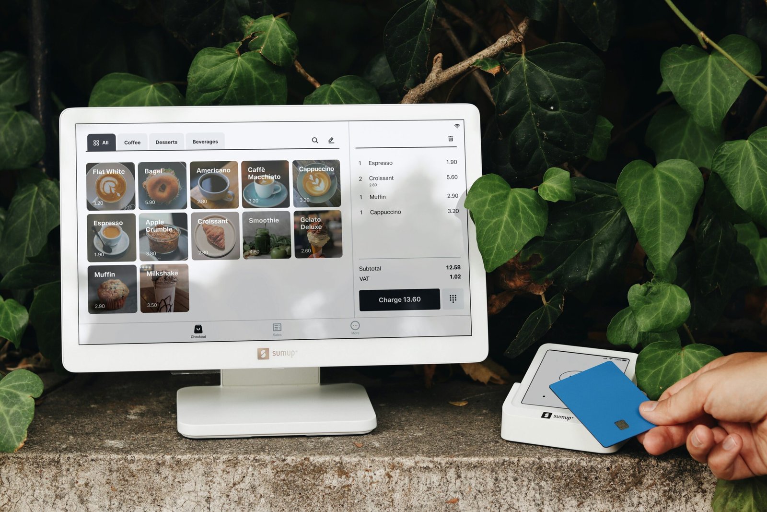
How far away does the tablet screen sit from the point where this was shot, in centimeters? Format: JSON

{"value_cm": 67.3}

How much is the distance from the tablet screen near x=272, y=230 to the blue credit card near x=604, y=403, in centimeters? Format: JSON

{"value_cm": 31.0}

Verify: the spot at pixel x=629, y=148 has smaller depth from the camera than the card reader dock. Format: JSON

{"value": false}

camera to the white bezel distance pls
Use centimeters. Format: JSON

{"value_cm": 66.4}

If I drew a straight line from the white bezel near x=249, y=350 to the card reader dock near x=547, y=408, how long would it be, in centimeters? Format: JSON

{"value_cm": 25.4}

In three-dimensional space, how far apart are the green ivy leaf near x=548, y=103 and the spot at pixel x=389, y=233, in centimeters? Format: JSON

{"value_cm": 19.1}

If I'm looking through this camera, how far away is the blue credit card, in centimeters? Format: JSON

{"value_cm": 61.7}

